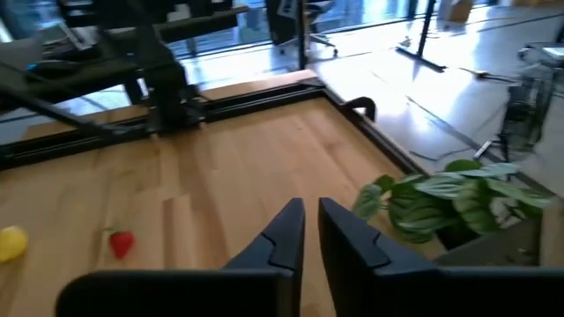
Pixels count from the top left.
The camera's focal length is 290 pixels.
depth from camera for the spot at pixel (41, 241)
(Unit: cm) approximately 42.6 centimetres
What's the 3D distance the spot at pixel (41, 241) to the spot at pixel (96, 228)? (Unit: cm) approximately 7.7 centimetres
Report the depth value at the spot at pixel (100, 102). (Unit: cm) approximately 84.2 centimetres
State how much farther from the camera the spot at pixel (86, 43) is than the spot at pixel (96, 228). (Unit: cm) approximately 45.2 centimetres
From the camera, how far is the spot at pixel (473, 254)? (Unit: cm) approximately 22.5 centimetres
